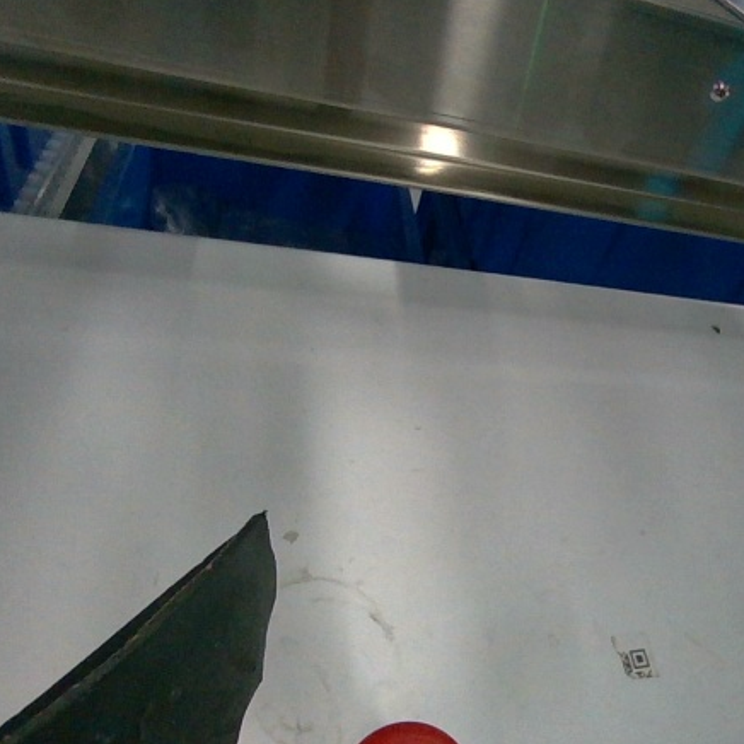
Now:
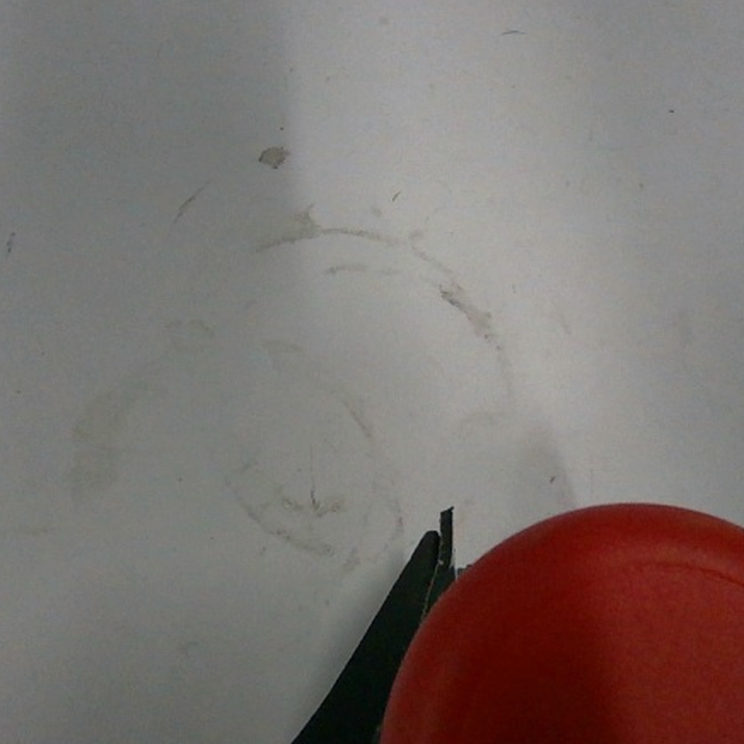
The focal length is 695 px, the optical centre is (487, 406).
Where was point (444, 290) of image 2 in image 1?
[371, 613]
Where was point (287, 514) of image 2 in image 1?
[284, 732]
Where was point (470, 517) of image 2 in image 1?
hidden
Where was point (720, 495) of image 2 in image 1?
[500, 729]
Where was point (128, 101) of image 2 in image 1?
[220, 503]
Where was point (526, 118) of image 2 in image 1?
[420, 519]
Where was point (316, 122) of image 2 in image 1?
[314, 518]
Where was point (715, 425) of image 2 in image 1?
[501, 691]
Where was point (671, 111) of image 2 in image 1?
[494, 516]
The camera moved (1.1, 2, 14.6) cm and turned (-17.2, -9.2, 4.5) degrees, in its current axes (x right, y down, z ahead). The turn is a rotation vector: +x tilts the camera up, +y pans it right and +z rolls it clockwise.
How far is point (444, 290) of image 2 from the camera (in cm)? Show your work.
In image 1: (371, 613)
Lens distortion: small
With the camera's turn undone = (371, 613) rotated by (17.2, 9.2, -4.5) degrees = (495, 401)
Parallax in y = 401 − 290 = 111 px
Pixels from centre = 401 − 406 = -5 px
Depth = (focal length × move down − pixels from centre × move ahead) ÷ parallax = (695 × 2 − (-5) × 14.6) ÷ 111 = (1390 − (-73)) ÷ 111 = 1463 ÷ 111 = 13.2 cm
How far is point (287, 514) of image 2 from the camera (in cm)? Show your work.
In image 1: (284, 732)
Lens distortion: small
With the camera's turn undone = (284, 732) rotated by (17.2, 9.2, -4.5) degrees = (429, 506)
Parallax in x = 429 − 287 = 142 px
Pixels from centre = 429 − 487 = -58 px
Depth = (focal length × move right − pixels from centre × move ahead) ÷ parallax = (695 × 1.1 − (-58) × 14.6) ÷ 142 = (764.5 − (-846.8)) ÷ 142 = 1611.3 ÷ 142 = 11.3 cm
